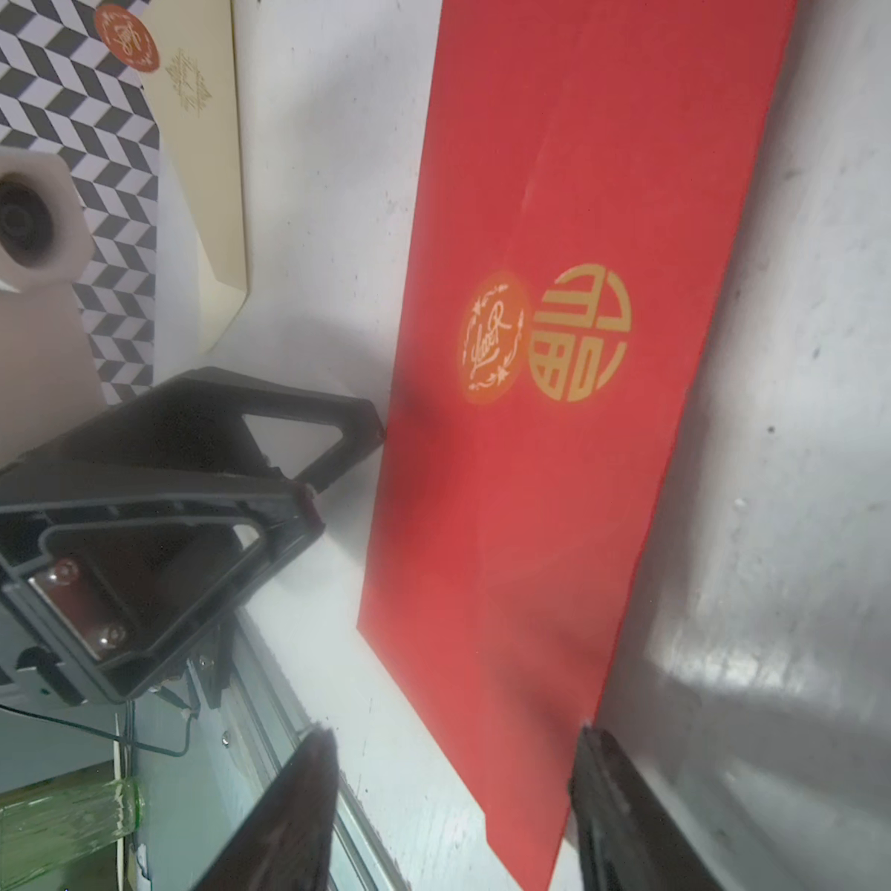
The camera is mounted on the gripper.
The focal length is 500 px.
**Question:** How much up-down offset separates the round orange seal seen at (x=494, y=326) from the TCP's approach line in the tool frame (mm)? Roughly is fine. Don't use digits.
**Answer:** Sixty-one millimetres up

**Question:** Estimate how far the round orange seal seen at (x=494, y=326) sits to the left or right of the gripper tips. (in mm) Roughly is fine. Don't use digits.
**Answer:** Sixteen millimetres to the right

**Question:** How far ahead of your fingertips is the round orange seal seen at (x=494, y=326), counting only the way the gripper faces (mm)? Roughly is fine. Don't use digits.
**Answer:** Sixty-four millimetres

